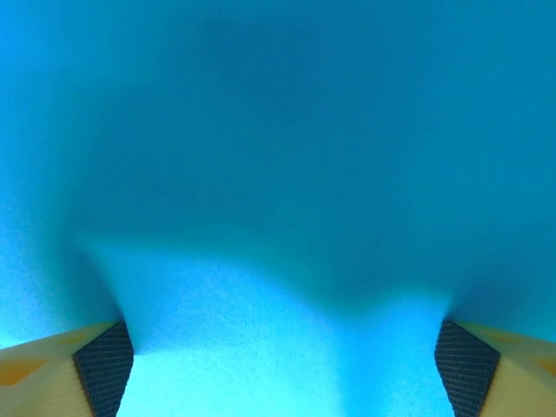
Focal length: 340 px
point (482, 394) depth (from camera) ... 7.3 centimetres
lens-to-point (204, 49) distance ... 6.3 centimetres
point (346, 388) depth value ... 10.0 centimetres
